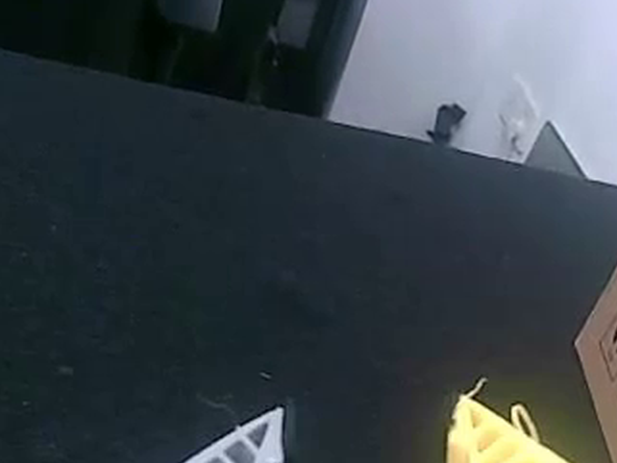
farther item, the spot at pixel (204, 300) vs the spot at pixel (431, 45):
the spot at pixel (431, 45)
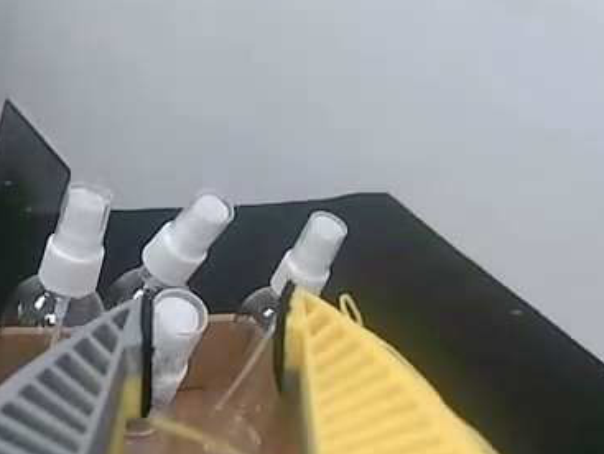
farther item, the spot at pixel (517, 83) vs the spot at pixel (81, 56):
the spot at pixel (81, 56)
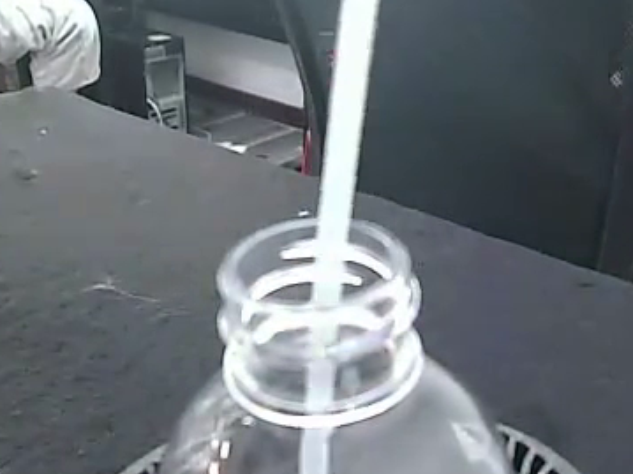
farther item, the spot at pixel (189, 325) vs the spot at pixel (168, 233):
the spot at pixel (168, 233)
